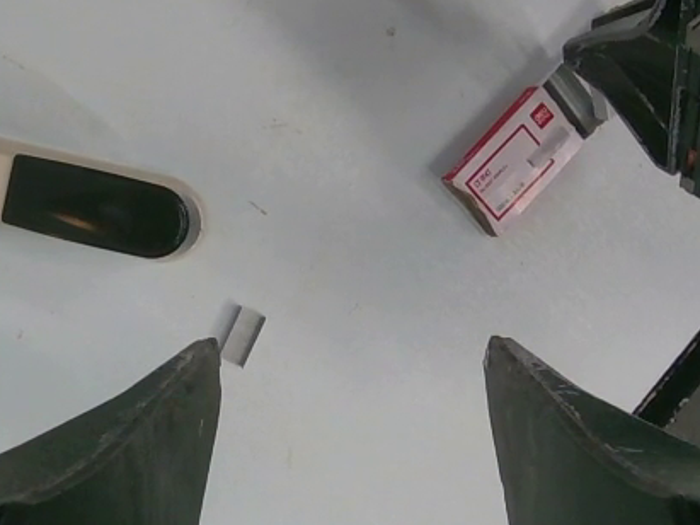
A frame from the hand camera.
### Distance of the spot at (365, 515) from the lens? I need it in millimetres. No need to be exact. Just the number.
331

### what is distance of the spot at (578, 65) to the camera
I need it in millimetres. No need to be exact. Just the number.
298

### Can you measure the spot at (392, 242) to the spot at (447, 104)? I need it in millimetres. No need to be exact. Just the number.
72

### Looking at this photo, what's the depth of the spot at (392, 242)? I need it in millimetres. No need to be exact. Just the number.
322

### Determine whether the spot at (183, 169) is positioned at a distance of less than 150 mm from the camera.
nope

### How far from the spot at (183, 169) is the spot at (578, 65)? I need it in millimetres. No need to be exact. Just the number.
182

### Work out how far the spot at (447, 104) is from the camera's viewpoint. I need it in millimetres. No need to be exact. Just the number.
324

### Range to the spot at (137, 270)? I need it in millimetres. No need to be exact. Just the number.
291

